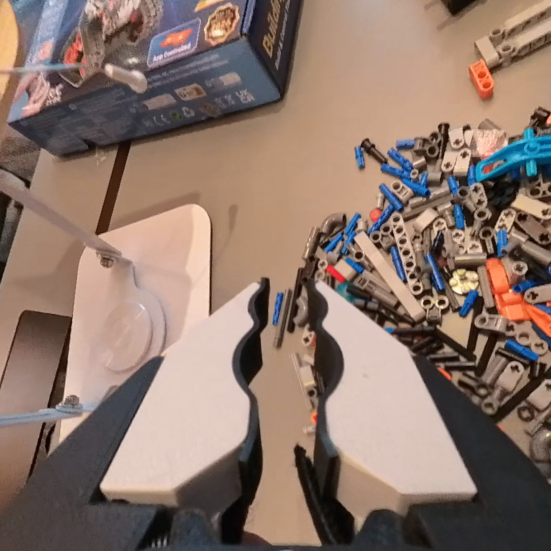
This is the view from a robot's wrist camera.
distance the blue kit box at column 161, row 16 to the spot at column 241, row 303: 318mm
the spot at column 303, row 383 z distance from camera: 228mm
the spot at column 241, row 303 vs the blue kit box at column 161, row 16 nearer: The spot at column 241, row 303
